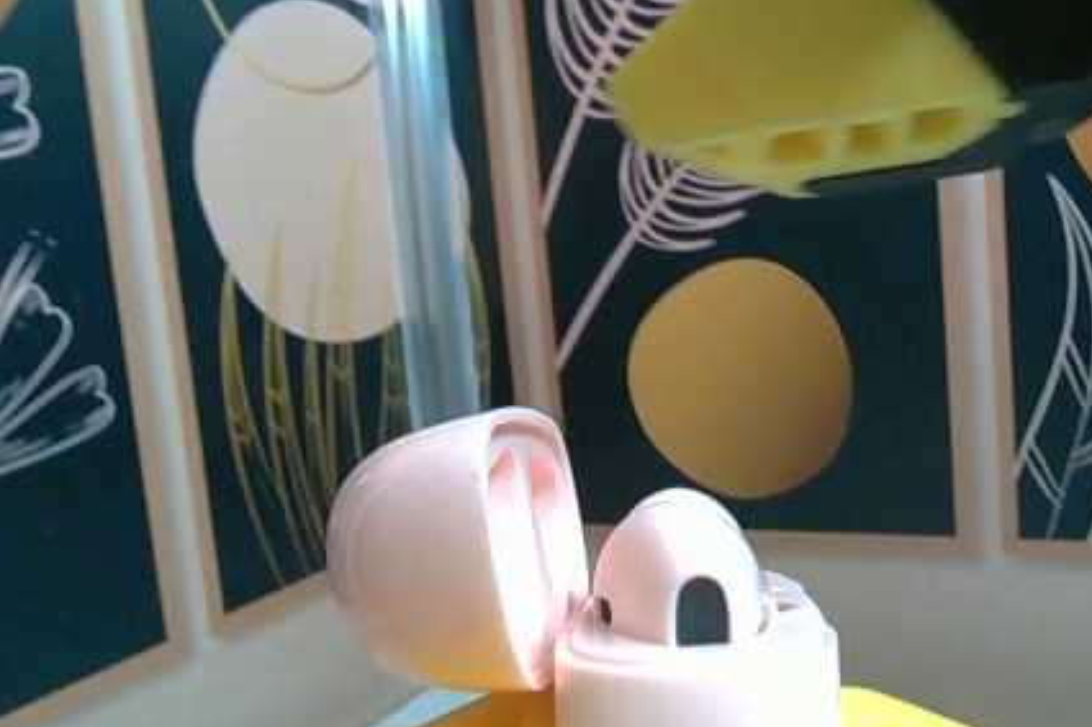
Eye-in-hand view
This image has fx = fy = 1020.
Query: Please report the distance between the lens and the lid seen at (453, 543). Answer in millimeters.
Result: 73mm
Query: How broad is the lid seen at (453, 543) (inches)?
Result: 0.8in
